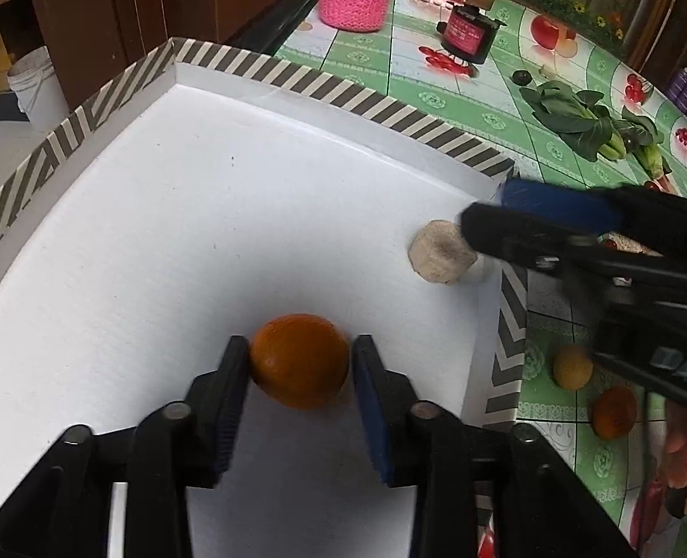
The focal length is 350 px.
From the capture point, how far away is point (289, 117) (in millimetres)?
190

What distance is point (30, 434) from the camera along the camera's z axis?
8.5 cm

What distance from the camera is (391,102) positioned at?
171mm

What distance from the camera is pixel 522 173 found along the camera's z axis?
0.764ft

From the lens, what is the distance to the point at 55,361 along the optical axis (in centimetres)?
10.2

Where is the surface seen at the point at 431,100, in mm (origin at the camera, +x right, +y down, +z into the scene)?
(77, -146, 254)

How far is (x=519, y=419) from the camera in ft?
0.473

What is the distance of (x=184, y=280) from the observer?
0.440 feet

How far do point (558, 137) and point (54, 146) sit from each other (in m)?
0.399

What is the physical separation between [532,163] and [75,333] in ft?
1.050

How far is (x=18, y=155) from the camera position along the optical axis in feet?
3.293

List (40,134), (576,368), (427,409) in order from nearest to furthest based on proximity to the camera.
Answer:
1. (427,409)
2. (576,368)
3. (40,134)

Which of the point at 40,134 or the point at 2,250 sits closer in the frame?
the point at 2,250

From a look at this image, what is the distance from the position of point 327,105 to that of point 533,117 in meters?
0.240

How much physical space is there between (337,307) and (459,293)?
63 millimetres

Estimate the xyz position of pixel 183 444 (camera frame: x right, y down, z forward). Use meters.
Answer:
(-0.036, 0.040, 0.068)

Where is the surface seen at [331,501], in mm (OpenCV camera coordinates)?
(-2, 83, 110)

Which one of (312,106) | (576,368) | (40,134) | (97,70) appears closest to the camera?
(576,368)

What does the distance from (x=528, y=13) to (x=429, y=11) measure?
0.161 metres

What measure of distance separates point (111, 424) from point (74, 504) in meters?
0.073

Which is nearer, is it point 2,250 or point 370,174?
point 2,250

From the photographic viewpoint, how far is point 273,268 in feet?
0.483
